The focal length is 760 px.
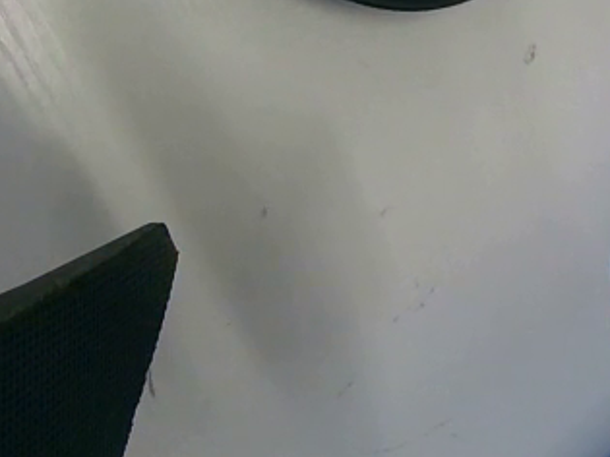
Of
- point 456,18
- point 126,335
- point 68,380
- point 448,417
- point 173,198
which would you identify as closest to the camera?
point 68,380

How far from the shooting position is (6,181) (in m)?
0.201

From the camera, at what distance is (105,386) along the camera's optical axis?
0.414ft

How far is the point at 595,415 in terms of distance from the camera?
0.336 metres

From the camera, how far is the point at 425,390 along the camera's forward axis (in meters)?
0.284

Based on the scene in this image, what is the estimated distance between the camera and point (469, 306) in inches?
11.18

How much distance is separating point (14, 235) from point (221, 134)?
5.9 cm

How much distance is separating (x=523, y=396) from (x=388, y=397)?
0.227 feet

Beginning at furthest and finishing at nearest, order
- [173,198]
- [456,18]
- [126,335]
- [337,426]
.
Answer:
[337,426] > [456,18] > [173,198] > [126,335]

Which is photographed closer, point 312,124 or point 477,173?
point 312,124

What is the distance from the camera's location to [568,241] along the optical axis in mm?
300

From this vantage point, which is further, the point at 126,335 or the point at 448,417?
the point at 448,417

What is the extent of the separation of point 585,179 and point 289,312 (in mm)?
135

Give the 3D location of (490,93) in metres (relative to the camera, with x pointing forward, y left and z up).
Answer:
(0.264, -0.066, 0.048)

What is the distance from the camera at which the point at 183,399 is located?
239 millimetres

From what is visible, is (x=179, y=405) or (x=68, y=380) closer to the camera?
(x=68, y=380)

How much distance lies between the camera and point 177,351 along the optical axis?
23.4 centimetres

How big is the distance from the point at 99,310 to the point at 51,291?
1.1 centimetres

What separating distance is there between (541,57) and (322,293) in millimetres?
118

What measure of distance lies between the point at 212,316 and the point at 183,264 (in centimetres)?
2.0

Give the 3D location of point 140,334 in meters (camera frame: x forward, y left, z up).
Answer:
(0.140, 0.028, -0.018)

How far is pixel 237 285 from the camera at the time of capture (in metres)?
0.237

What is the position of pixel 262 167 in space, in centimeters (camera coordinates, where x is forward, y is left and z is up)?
(23.1, 1.2, 1.8)
